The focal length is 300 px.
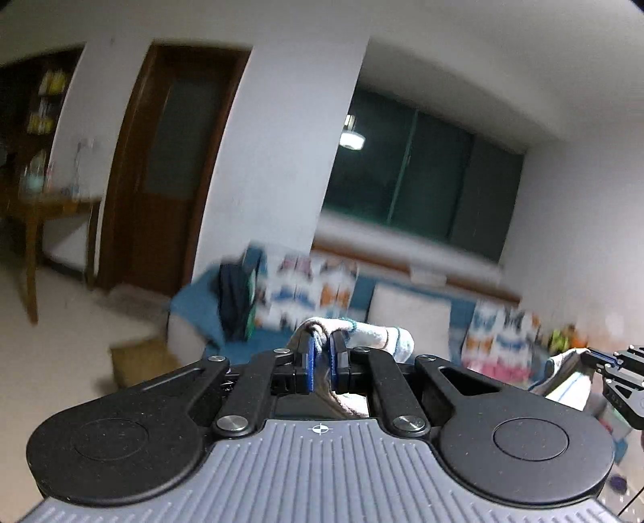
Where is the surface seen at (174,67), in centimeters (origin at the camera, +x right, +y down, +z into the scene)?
(-122.5, -166.0, 190.5)

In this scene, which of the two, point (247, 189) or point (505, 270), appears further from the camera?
point (505, 270)

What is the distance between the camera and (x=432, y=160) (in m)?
2.671

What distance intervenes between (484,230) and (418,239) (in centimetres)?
83.6

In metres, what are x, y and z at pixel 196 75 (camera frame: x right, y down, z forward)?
(-1.012, -1.542, 1.948)

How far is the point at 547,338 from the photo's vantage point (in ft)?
6.012

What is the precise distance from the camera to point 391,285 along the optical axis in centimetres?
203.6

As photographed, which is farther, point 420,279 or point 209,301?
point 420,279

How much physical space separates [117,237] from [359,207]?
2142 millimetres

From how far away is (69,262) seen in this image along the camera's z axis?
6.394ft

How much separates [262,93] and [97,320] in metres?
1.955

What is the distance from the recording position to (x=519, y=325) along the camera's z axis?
75.71 inches

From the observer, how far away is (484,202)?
2790 mm

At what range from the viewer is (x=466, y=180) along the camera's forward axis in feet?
8.955

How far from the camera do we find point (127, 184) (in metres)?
1.985

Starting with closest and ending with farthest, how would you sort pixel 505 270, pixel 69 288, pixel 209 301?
pixel 209 301 < pixel 69 288 < pixel 505 270

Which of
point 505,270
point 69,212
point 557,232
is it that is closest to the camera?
point 69,212

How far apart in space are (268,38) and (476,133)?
2.242 meters

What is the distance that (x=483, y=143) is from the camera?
2.652 m

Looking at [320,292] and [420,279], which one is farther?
[420,279]

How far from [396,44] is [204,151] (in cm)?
167.9

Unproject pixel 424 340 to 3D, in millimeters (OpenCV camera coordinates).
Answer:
(671, 485, 1823)

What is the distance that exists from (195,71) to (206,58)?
167 mm
